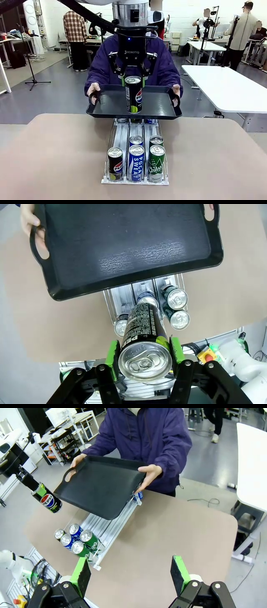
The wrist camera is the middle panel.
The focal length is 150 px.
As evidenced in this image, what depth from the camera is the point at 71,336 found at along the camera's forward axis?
0.55 metres

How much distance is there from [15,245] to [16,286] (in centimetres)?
18.1

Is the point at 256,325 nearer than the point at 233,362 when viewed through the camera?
No

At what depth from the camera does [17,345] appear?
1187 mm

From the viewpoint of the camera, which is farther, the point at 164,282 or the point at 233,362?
the point at 233,362

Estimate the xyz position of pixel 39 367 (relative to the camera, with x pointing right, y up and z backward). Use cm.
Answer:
(-98.3, -56.6, -123.2)

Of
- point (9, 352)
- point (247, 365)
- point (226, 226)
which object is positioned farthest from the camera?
point (9, 352)

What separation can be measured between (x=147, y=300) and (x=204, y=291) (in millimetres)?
252

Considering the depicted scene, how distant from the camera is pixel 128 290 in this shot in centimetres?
49.1

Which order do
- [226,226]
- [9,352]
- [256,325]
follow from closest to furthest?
[226,226] → [9,352] → [256,325]

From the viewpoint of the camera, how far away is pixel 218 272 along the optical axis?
0.47 metres

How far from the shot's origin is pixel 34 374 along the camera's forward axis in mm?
1262

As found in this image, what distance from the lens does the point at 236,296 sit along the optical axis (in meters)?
0.49

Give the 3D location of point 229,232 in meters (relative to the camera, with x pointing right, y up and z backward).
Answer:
(0.346, 0.294, -0.428)

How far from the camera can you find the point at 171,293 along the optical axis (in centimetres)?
35.5

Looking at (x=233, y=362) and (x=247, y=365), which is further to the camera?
(x=233, y=362)

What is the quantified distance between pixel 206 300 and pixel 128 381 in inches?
22.82

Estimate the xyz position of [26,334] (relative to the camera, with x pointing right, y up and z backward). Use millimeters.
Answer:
(-494, -104, -551)

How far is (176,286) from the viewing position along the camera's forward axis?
48.2cm

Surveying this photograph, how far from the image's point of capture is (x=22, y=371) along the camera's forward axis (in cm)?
125.9

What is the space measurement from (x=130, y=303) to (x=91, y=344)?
0.23m

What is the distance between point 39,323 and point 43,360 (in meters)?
0.19

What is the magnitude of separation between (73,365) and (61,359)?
19.6 centimetres
